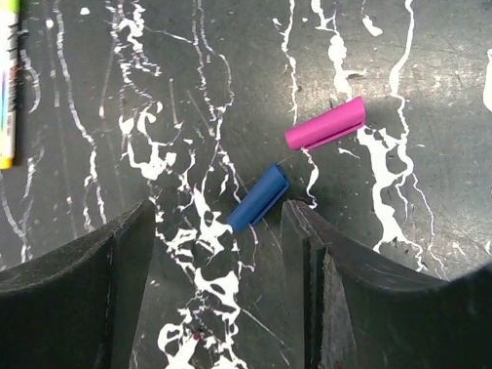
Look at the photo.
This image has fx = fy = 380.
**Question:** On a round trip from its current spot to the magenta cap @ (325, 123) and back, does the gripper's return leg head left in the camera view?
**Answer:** yes

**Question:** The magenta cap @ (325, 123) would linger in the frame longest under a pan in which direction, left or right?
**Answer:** right

